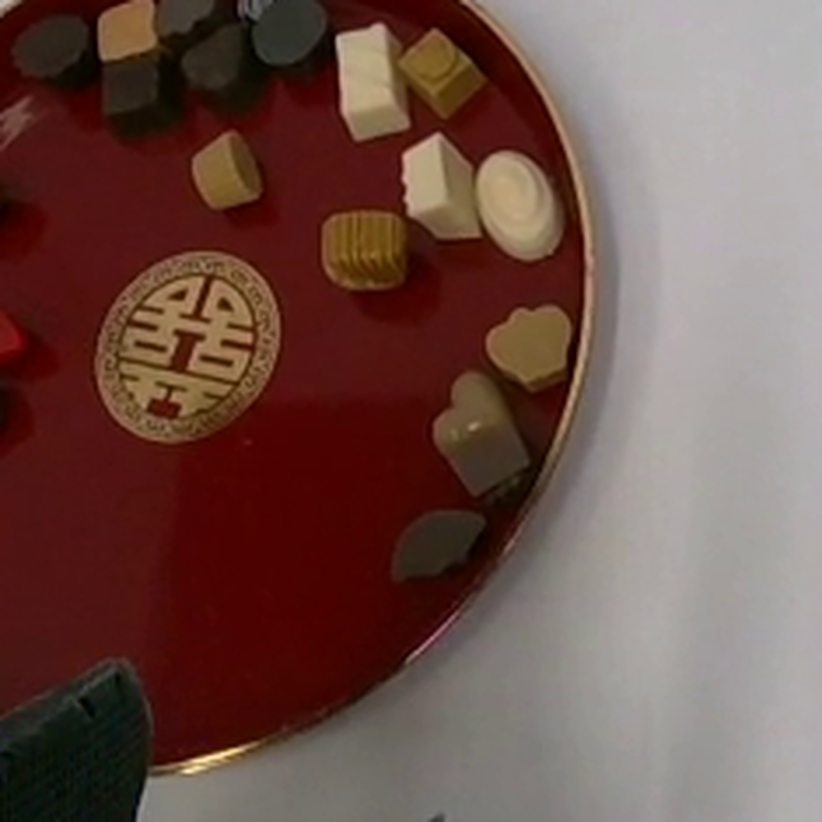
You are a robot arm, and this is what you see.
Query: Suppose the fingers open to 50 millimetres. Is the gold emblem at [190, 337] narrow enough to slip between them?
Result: Nope.
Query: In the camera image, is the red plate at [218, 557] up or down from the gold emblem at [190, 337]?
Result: down
